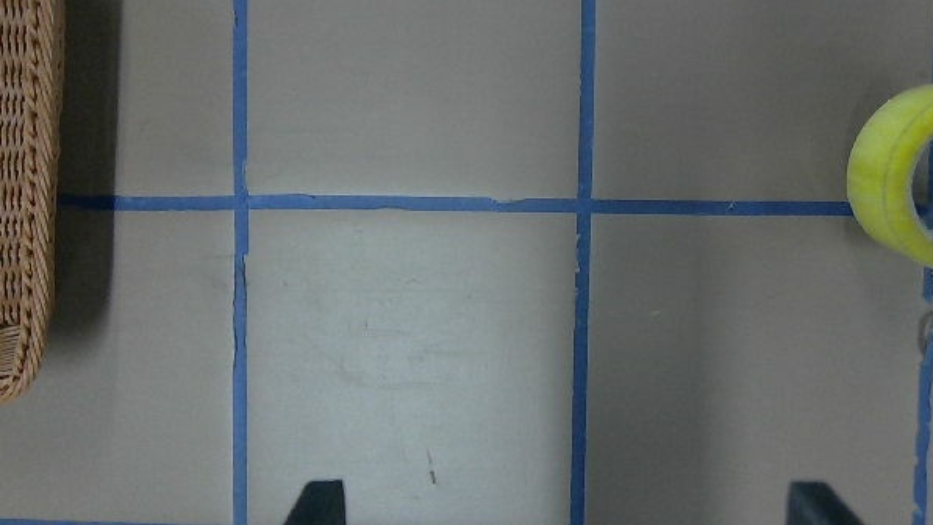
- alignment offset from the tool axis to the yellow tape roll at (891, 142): right: 226 mm; up: 84 mm
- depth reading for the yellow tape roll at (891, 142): 450 mm
